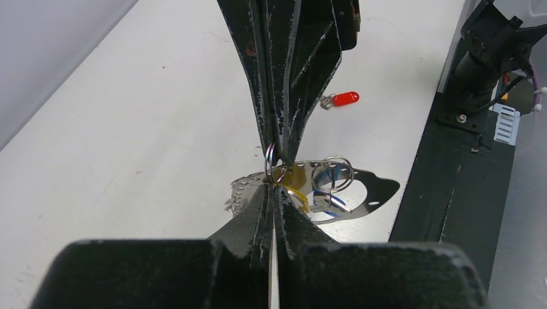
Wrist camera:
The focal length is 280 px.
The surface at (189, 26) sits 23.9 inches from the camera.
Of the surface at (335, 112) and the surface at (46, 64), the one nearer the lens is the surface at (335, 112).
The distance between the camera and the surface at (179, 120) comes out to 20.0 inches.
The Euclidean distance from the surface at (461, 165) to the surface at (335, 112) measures 8.2 inches.
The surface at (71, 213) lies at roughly 18.0 inches from the camera.
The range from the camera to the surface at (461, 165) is 16.4 inches.
